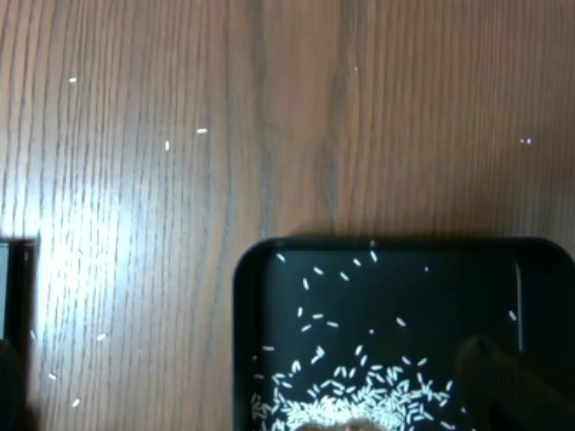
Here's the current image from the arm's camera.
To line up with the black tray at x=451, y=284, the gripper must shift right.
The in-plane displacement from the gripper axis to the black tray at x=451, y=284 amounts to 131 mm to the right and 101 mm down.
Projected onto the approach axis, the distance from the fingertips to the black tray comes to 163 mm.
